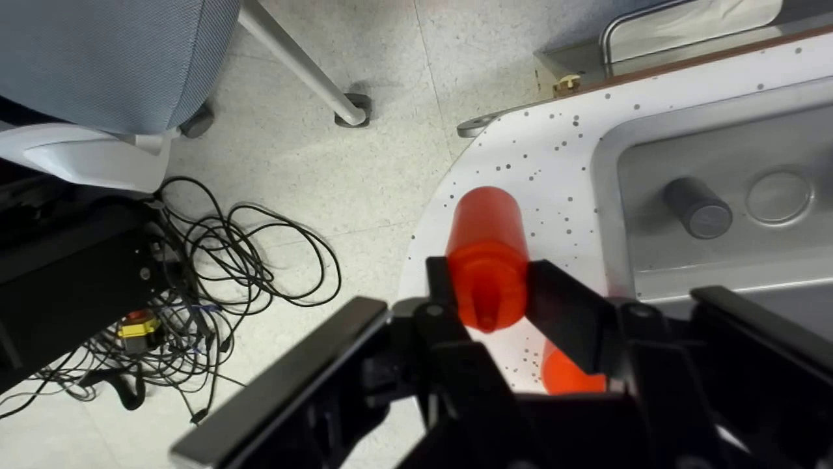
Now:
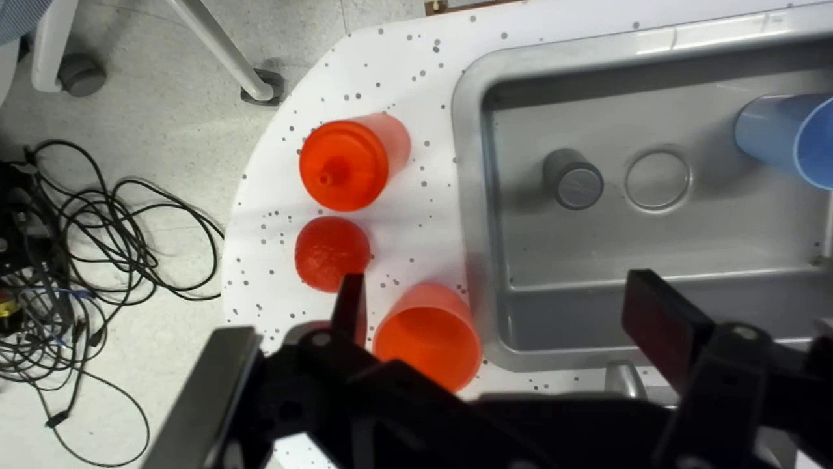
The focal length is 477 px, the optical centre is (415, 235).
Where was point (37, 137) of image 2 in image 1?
[162, 176]
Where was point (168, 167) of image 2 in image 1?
[274, 191]
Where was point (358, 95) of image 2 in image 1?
[508, 165]
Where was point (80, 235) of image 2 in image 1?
[204, 257]
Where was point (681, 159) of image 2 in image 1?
[800, 177]
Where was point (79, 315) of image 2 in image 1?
[210, 326]
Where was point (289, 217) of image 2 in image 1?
hidden
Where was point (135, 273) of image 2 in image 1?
[254, 287]
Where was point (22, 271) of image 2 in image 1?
[162, 293]
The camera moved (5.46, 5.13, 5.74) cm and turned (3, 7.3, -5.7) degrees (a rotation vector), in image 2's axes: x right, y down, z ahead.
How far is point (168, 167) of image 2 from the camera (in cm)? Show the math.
In image 1: (274, 191)
Lens distortion: small
With the camera's turn undone = (274, 191) rotated by (-3, -7.3, 5.7) degrees = (210, 197)
Parallax in x = 210 - 168 = 42 px
Pixels from centre = 210 - 415 = -205 px
Depth = (focal length · move right - pixels from centre · move ahead) / parallax = (477 · 5.46 - (-205) · 5.74) / 42 = (2604.42 - (-1176.7)) / 42 = 3781.12 / 42 = 90.0 cm
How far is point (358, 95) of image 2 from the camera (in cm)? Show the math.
In image 1: (508, 165)
Lens distortion: small
With the camera's turn undone = (508, 165) rotated by (-3, -7.3, 5.7) degrees = (451, 198)
Parallax in y = 198 - 95 = 103 px
Pixels from centre = 198 - 235 = -37 px
Depth = (focal length · move down - pixels from centre · move ahead) / parallax = (477 · 5.13 - (-37) · 5.74) / 103 = (2447.01 - (-212.38)) / 103 = 2659.39 / 103 = 25.8 cm
